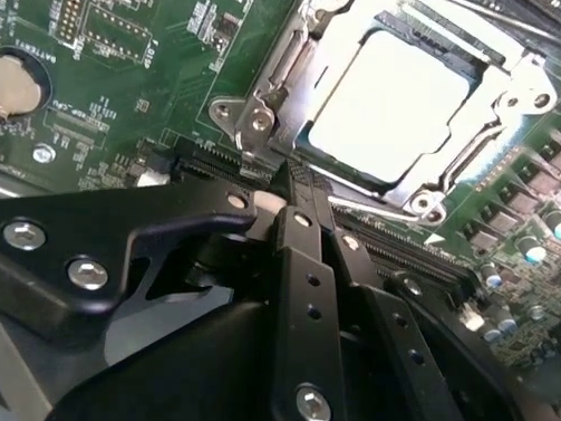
### Tell me: the coin battery at (11,82) or pixel (475,401), which is nearer the camera?
Going with pixel (475,401).

### What distance separates the cpu cover at (292,65) from the camera (metres)?
The camera is 0.139 m from the cpu cover at (292,65).

### How far back from the lens is pixel (545,334) (metres)?
The depth is 0.227 m.

### closest to cam between pixel (557,257) and pixel (521,27)?
It's pixel (521,27).

### Roughly how far is the cpu cover at (292,65) from the coin battery at (11,82) in the actual scene (metres)?
It's about 0.091 m.

